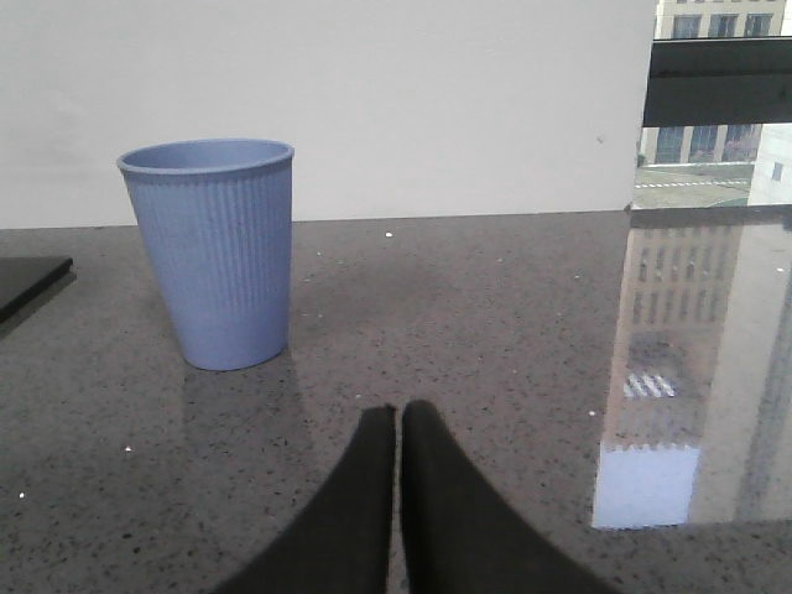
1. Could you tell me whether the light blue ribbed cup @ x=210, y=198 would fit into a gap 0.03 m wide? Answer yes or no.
No
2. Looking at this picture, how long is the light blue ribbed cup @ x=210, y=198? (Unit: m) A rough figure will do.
Approximately 0.12 m
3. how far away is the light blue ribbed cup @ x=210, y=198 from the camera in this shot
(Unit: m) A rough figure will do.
Approximately 0.27 m
